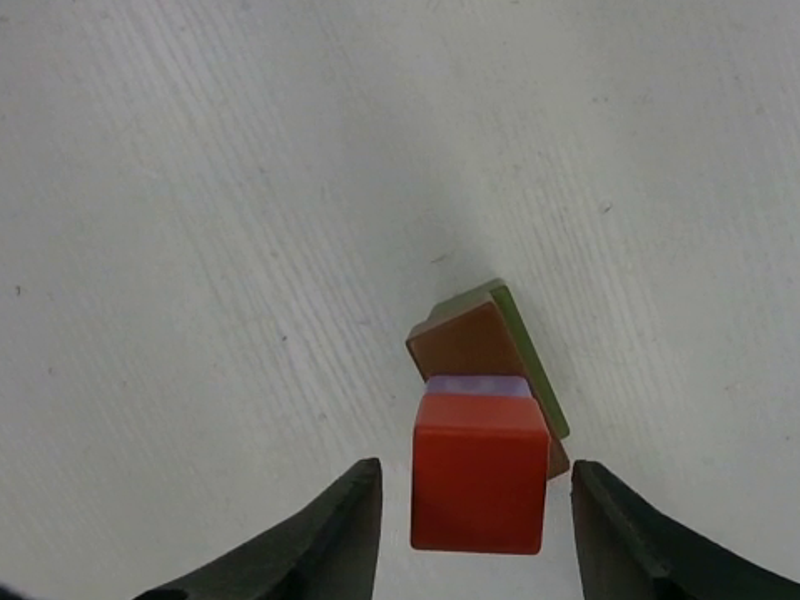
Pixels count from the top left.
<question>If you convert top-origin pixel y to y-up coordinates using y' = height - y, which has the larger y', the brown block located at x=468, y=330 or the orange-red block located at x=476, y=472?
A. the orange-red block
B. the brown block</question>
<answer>B</answer>
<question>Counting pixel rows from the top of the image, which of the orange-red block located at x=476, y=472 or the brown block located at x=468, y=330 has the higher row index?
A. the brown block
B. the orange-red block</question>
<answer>B</answer>
